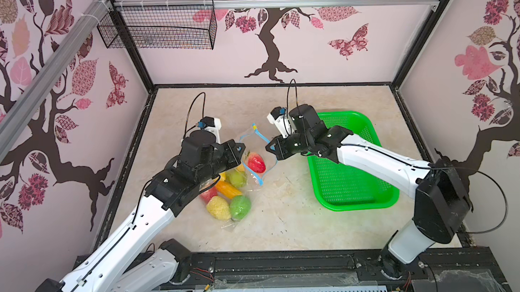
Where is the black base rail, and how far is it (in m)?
(449, 279), 0.741 m
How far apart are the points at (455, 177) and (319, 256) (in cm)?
49.0
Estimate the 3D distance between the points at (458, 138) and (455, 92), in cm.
16.0
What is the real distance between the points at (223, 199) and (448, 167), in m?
0.639
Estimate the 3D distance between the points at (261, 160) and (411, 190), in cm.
45.4
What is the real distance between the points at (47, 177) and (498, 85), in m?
1.270
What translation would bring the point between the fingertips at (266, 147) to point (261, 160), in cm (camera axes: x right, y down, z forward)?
-1.7, 4.1, 0.8
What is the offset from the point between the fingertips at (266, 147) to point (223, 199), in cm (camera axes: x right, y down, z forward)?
-14.3, 17.4, 3.1
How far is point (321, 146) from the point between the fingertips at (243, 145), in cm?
23.6
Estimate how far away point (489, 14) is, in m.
0.767
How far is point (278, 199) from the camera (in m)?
0.900
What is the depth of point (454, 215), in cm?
46.3
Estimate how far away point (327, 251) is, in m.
0.792
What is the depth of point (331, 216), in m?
0.859
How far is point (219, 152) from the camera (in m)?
0.640
